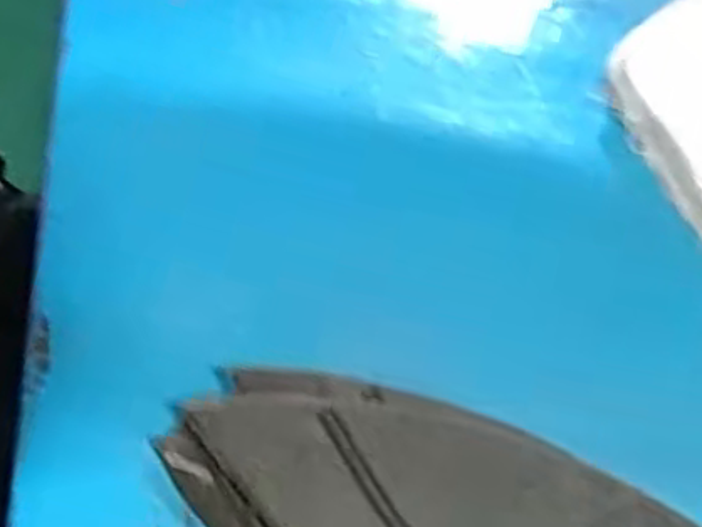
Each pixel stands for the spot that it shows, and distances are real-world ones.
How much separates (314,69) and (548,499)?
6.03 inches

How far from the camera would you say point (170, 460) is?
28.1 centimetres

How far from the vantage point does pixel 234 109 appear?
0.328 m

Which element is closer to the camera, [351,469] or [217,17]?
[351,469]

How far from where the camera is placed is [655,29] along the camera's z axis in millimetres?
315

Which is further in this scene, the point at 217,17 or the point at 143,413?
the point at 217,17

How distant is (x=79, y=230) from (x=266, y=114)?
6.9 cm

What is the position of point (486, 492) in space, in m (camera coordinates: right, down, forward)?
(0.034, 0.058, 0.268)

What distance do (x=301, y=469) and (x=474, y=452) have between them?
4.5 centimetres

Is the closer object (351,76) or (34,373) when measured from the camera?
(34,373)

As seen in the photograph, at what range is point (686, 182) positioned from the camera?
0.309 m

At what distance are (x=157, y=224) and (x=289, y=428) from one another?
0.278ft

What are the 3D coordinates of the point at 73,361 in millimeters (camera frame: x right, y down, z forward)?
(-79, 28, 296)

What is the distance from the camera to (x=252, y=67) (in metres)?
0.332

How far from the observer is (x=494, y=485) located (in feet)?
0.883

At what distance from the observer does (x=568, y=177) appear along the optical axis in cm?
32.8

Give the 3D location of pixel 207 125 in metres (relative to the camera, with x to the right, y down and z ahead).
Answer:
(-0.046, -0.044, 0.326)

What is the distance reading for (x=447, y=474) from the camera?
268 millimetres

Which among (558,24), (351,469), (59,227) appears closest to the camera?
(351,469)

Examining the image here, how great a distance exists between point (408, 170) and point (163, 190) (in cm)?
7.8

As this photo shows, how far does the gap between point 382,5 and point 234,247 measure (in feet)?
0.317

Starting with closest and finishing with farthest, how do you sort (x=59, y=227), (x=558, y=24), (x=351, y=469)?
(x=351, y=469), (x=59, y=227), (x=558, y=24)

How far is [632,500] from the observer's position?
27.3cm
